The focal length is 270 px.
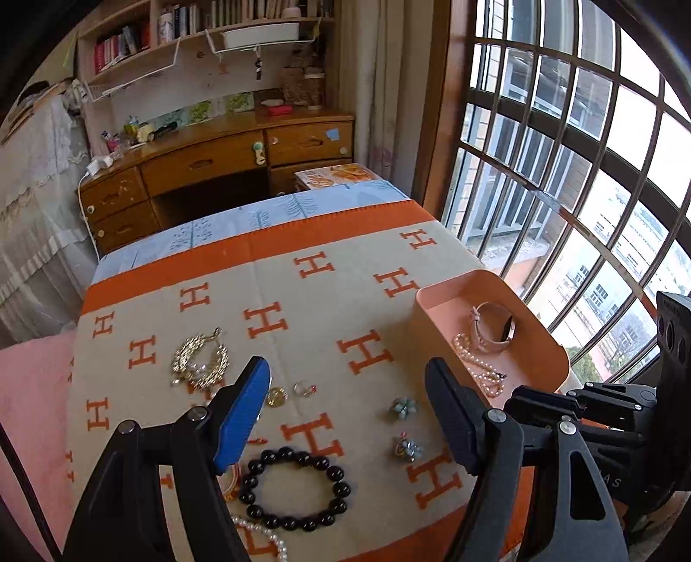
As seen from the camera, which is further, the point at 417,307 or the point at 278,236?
the point at 278,236

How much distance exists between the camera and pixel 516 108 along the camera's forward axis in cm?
47.2

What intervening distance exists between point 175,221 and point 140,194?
241 millimetres

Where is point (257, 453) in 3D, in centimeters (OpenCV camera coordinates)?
(-7.9, 14.5, 20.1)

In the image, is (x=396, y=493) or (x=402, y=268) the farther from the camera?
(x=402, y=268)

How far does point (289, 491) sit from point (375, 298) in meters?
0.238

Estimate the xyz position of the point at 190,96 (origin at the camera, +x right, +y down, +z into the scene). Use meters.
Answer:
(-0.787, -1.011, 0.909)

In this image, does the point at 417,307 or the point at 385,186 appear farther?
the point at 385,186

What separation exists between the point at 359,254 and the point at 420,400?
22.3 centimetres

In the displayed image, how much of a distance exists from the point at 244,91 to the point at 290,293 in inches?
52.13

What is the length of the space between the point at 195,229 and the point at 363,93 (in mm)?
780

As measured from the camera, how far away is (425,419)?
0.226m

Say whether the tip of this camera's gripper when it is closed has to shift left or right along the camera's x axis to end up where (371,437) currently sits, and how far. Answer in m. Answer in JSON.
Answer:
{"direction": "right", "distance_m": 0.025}

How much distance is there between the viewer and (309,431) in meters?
0.219

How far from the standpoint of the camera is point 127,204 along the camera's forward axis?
741mm

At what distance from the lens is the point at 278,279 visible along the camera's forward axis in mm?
346

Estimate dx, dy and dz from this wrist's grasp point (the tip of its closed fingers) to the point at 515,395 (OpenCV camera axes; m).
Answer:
(0.124, 0.039, 0.022)

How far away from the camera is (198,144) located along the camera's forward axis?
2.404ft

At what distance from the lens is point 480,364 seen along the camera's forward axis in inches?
10.26

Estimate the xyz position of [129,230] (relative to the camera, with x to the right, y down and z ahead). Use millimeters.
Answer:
(-887, -261, 813)

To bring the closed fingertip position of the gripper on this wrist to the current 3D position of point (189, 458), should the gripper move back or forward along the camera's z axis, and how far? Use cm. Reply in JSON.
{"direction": "back", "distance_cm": 7.5}

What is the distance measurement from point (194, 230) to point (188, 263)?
0.101 m

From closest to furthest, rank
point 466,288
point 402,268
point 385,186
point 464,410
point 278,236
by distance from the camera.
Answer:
point 464,410, point 466,288, point 402,268, point 278,236, point 385,186

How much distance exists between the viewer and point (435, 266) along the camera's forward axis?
1.211 ft

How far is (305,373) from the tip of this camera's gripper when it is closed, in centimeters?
14.2

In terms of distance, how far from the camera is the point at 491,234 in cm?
73.7

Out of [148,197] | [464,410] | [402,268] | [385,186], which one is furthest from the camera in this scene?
[148,197]
